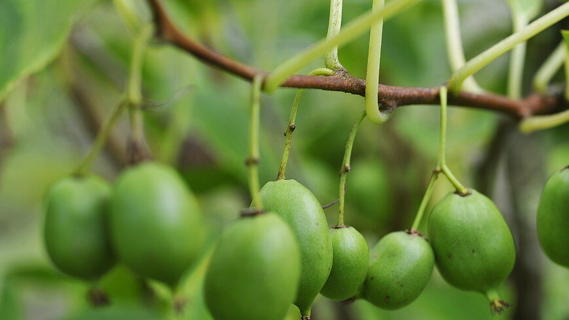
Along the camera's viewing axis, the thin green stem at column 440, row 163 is 0.195 m out.
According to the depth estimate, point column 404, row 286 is 0.191 m from the camera.
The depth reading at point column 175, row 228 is 0.195 m.
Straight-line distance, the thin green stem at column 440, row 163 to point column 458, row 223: 0.013 m.
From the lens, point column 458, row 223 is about 0.191 m away.
